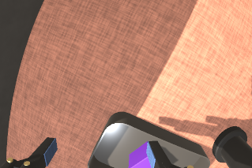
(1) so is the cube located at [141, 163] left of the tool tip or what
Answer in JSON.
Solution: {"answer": false}
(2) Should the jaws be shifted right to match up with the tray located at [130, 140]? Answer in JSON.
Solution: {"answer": true}
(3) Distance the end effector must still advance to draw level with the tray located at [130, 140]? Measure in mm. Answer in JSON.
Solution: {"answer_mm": 152}
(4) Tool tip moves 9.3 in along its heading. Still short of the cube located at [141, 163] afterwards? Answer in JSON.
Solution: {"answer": false}
